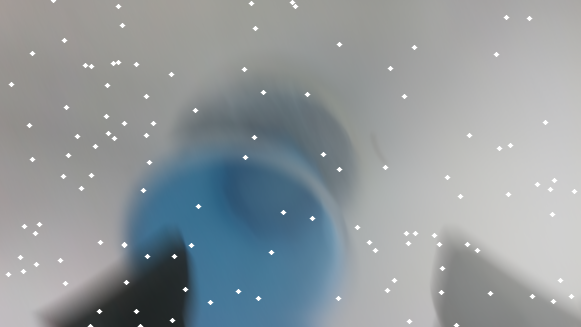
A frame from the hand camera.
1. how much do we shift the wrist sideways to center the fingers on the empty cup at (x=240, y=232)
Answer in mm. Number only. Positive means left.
30
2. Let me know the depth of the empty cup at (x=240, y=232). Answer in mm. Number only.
198
